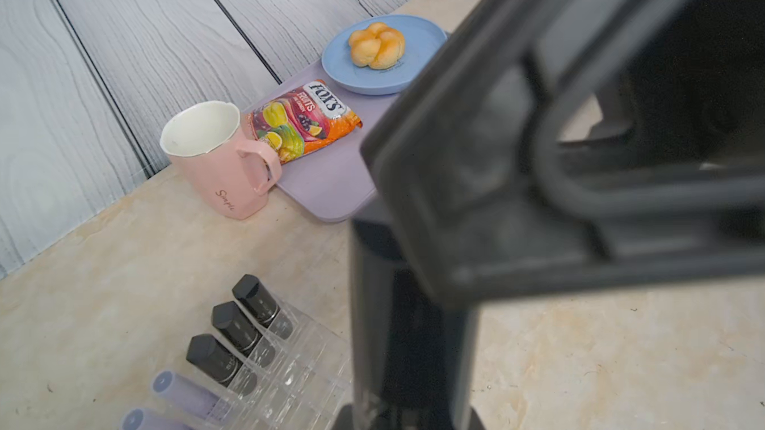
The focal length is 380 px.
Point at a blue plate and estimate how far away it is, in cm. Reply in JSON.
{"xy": [377, 83], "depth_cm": 54.5}
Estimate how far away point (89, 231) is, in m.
0.45
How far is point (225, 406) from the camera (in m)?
0.32
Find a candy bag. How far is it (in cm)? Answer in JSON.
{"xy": [301, 120], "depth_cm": 48.4}
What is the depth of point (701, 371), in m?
0.30
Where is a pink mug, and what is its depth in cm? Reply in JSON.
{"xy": [229, 165], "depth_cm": 39.3}
